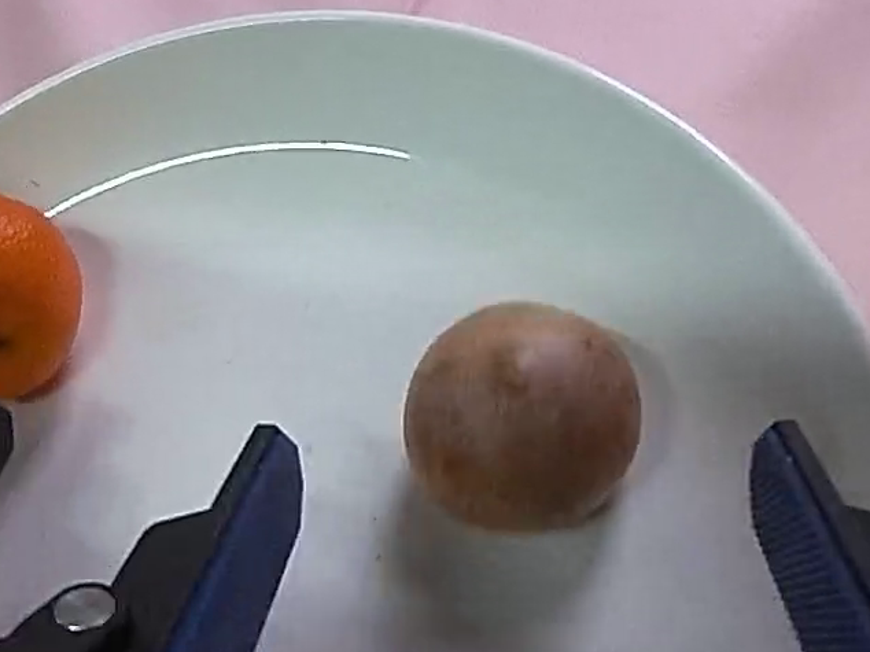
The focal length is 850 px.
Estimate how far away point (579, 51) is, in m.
0.210
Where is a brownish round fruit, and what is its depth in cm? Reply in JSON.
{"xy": [523, 416], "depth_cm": 13.1}
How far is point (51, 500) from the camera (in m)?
0.156
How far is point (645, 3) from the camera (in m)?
0.216
